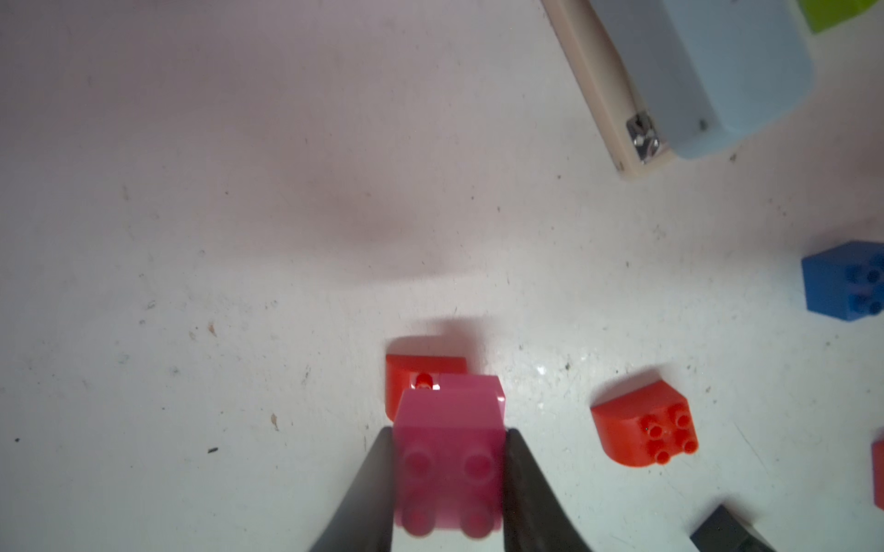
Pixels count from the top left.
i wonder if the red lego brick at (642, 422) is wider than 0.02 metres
Yes.
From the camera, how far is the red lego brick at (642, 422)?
Approximately 17.3 centimetres.
